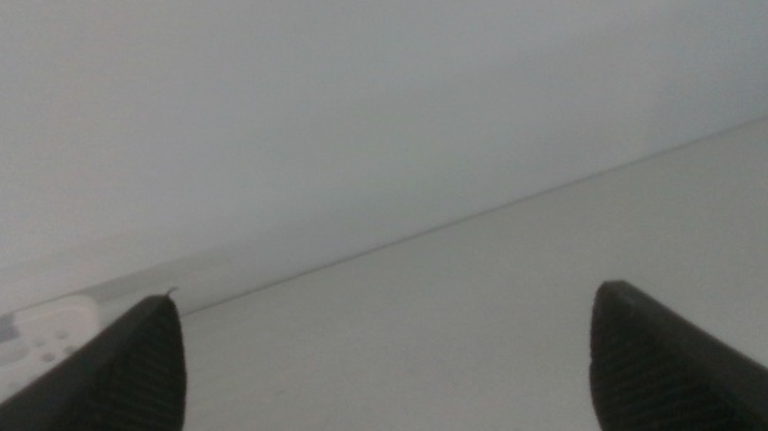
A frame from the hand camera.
Could you tell me how far to the left or right the pale switch plate at <6, 339> is from the fingers?
[A] 250mm right
[B] 250mm left
=> B
How much reach is still needed along the approach axis to get level with the pale switch plate at <6, 339>?
[A] 91mm
[B] 288mm
[C] 512mm
[D] 162mm
=> B
